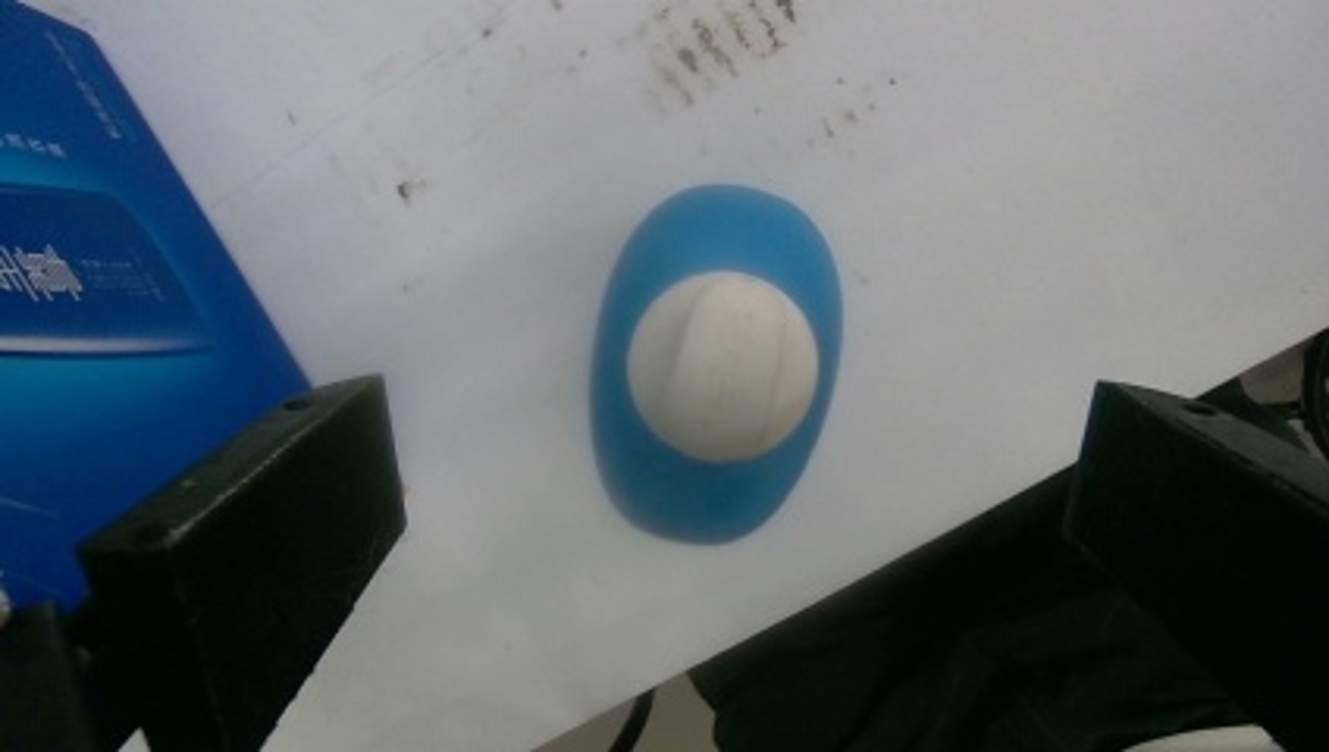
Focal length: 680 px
How wide should I open the fingers to get around the white cap, in mm? A rough figure will do.
Answer: Approximately 33 mm.
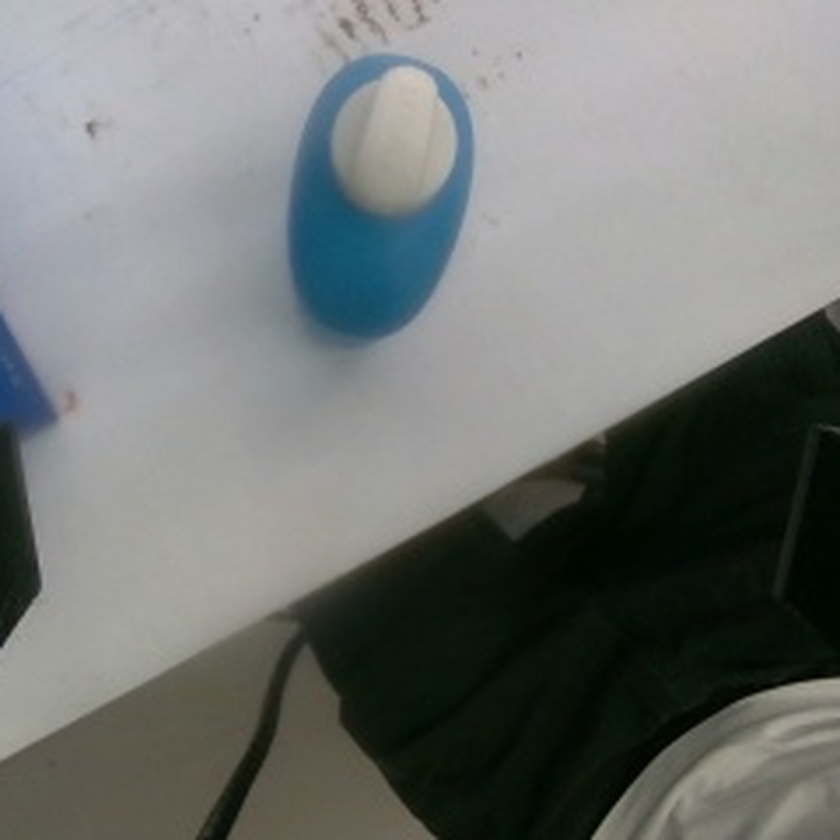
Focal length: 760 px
How wide should I open the fingers to get around the bottle, in mm? A rough figure will do.
Answer: Approximately 49 mm.
